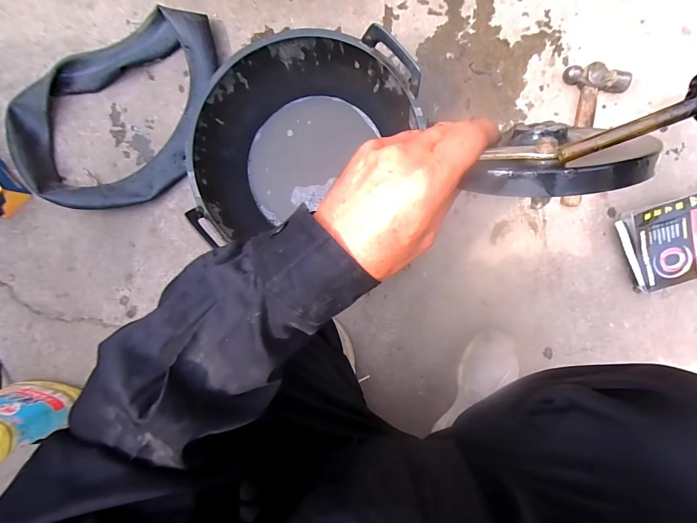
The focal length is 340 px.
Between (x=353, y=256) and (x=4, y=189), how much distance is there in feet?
2.749

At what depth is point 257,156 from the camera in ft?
2.108

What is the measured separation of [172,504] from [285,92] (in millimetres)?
616

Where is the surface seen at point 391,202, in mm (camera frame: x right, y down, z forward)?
(25, -34, 194)

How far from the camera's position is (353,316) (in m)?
0.653

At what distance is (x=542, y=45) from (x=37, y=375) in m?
1.194

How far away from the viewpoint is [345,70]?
0.580 m

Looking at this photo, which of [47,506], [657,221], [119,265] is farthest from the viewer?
[119,265]

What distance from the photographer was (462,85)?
24.90 inches

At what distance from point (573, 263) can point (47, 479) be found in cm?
74.2

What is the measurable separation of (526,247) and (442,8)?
0.481m

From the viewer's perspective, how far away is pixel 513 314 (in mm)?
623

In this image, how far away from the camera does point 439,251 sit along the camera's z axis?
2.106 feet

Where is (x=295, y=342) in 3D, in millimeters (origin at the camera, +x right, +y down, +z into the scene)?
(-37, 57, 236)

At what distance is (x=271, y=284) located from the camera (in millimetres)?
202

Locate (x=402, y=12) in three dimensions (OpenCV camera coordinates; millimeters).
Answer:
(103, -475, 641)

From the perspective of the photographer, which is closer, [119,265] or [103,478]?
[103,478]

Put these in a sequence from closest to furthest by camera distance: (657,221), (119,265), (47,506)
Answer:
(47,506) → (657,221) → (119,265)

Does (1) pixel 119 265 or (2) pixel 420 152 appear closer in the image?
(2) pixel 420 152

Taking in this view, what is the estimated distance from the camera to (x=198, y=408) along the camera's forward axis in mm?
215

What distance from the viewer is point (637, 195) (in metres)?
0.607

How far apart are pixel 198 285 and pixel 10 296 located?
780 mm

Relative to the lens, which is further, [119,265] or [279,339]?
[119,265]
